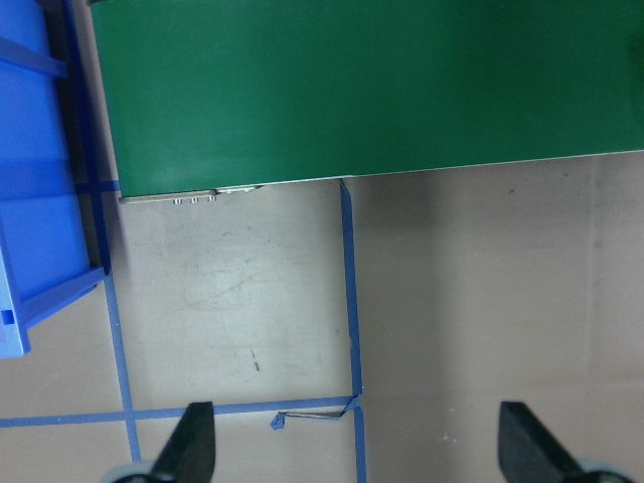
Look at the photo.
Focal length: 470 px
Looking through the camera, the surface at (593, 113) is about 36.6 cm away.
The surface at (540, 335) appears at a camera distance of 47.3 cm.
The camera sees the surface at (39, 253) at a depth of 37.4 cm.
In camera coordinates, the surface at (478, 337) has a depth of 47.2 cm.
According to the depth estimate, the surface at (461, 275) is 46.1 cm from the camera.
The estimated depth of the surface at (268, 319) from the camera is 46.7 cm.
